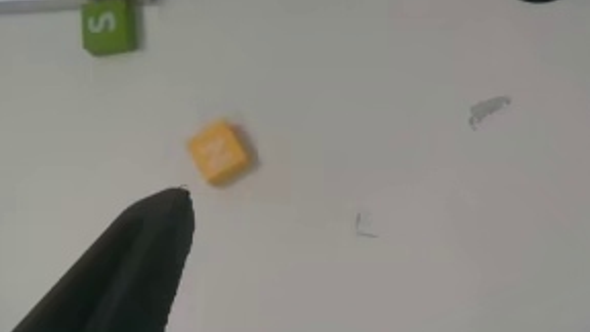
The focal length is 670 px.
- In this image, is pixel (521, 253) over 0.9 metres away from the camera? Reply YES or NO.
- NO
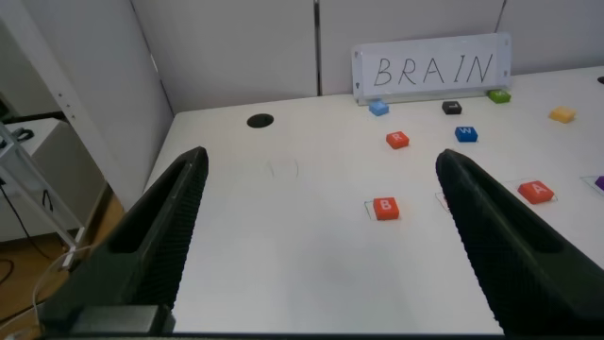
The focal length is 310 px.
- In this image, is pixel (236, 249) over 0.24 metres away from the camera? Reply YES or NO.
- YES
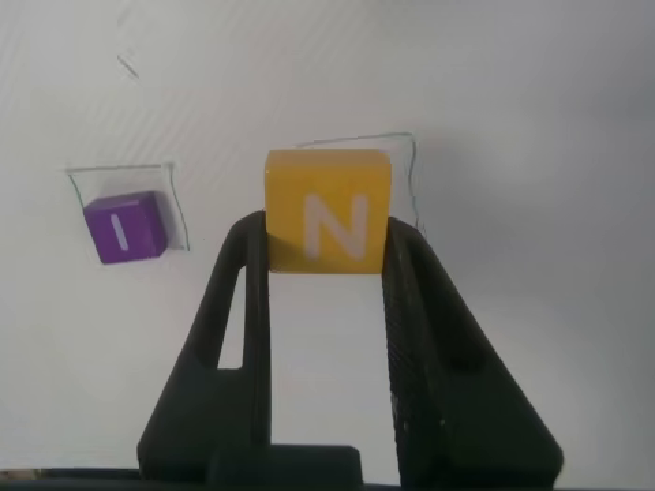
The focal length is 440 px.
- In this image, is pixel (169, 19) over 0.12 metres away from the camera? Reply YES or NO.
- YES
